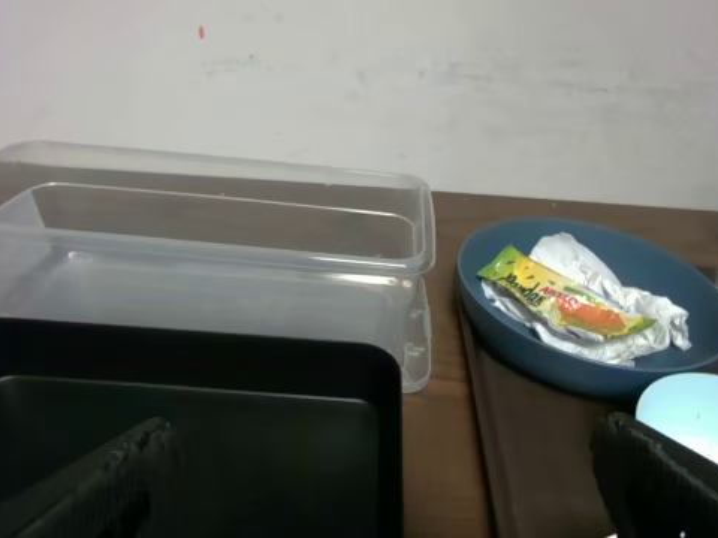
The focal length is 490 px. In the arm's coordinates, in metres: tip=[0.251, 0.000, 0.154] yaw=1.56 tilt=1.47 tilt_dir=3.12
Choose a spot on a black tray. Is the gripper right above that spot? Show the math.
Black tray: pixel (26, 389)
Spot straight below the gripper: below the image
Error right in the image ≈ -0.210 m
Error up in the image ≈ 0.156 m
Image right, in the arm's axes = (cos(yaw), sin(yaw)) = (cos(1.56), sin(1.56)) = (0.011, 1.000)
Image up, in the arm's axes = (-sin(yaw), cos(yaw)) = (-1.000, 0.011)
Move = error right · image right + error up · image up = -0.210 · (0.011, 1.000) + 0.156 · (-1.000, 0.011) = (-0.158, -0.208) m
Goal = tip + move = (0.251, 0.000) + (-0.158, -0.208) = (0.093, -0.208) m
Length of the move = √((-0.158)² + (-0.208)²) = 0.261 m
Lined up (within 0.02 m)? 0.261 ≥ 0.02, so no
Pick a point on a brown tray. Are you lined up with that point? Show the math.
Brown tray: pixel (534, 419)
Spot straight below the gripper: below the image
Error right in the image ≈ 0.115 m
Error up in the image ≈ 0.153 m
Image right, in the arm's axes = (cos(yaw), sin(yaw)) = (cos(1.56), sin(1.56)) = (0.011, 1.000)
Image up, in the arm's axes = (-sin(yaw), cos(yaw)) = (-1.000, 0.011)
Move = error right · image right + error up · image up = 0.115 · (0.011, 1.000) + 0.153 · (-1.000, 0.011) = (-0.152, 0.117) m
Goal = tip + move = (0.251, 0.000) + (-0.152, 0.117) = (0.099, 0.117) m
Length of the move = √((-0.152)² + 0.117²) = 0.192 m
Lined up (within 0.02 m)? 0.192 ≥ 0.02, so no
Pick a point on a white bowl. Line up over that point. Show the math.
White bowl: pixel (706, 410)
Spot straight below the gripper: below the image
Error right in the image ≈ 0.209 m
Error up in the image ≈ 0.138 m
Image right, in the arm's axes = (cos(yaw), sin(yaw)) = (cos(1.56), sin(1.56)) = (0.011, 1.000)
Image up, in the arm's axes = (-sin(yaw), cos(yaw)) = (-1.000, 0.011)
Move = error right · image right + error up · image up = 0.209 · (0.011, 1.000) + 0.138 · (-1.000, 0.011) = (-0.136, 0.211) m
Goal = tip + move = (0.251, 0.000) + (-0.136, 0.211) = (0.115, 0.211) m
Length of the move = √((-0.136)² + 0.211²) = 0.251 m
Lined up before the move (within 0.02 m)? 0.251 ≥ 0.02, so no
